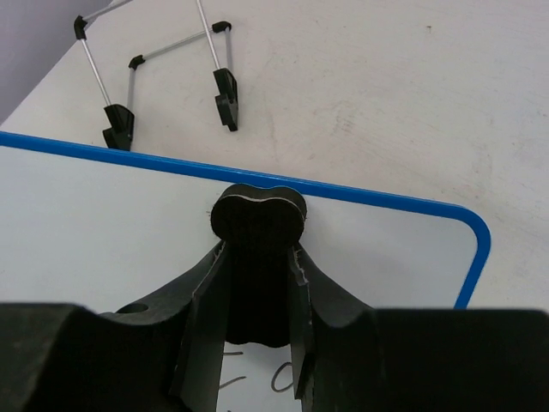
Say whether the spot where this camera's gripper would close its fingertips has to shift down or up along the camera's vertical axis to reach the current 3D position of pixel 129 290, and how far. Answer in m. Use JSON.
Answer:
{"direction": "down", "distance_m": 0.026}

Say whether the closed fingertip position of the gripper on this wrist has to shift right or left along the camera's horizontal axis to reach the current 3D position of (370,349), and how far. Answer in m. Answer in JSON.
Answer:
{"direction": "right", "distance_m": 0.016}

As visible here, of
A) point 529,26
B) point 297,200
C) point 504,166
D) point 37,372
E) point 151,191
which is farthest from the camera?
point 529,26

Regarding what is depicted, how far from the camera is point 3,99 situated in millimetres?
558

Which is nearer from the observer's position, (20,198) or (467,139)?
(20,198)

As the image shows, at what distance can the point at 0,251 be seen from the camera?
0.591 feet

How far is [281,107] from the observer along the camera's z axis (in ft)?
1.19

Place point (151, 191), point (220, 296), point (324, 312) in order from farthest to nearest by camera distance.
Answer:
point (151, 191), point (220, 296), point (324, 312)

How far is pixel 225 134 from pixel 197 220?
22.5cm

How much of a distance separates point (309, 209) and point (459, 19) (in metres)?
0.31

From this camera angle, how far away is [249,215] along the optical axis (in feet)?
0.43

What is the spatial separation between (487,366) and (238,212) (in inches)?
4.27

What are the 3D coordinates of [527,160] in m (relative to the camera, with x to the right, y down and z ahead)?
(0.201, -0.040, 0.264)

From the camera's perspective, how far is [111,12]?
55.4 centimetres

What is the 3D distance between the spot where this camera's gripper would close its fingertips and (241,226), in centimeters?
2.0

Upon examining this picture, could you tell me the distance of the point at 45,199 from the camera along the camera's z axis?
0.17 metres

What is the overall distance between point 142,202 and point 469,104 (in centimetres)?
28.6

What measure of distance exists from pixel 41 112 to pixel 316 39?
43.2 cm

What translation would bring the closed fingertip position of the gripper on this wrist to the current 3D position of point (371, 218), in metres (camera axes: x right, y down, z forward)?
(0.050, -0.013, 0.001)

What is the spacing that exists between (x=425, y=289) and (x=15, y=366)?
0.16 meters

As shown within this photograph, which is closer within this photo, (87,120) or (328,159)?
(328,159)

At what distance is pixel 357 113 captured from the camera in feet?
1.08

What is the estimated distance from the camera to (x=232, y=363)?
0.623ft

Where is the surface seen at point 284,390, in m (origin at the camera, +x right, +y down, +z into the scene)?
(0.005, 0.099, 0.183)

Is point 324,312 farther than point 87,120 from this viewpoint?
No

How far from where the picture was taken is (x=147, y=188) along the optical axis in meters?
0.17

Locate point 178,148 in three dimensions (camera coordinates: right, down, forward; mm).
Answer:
(-112, -73, 391)
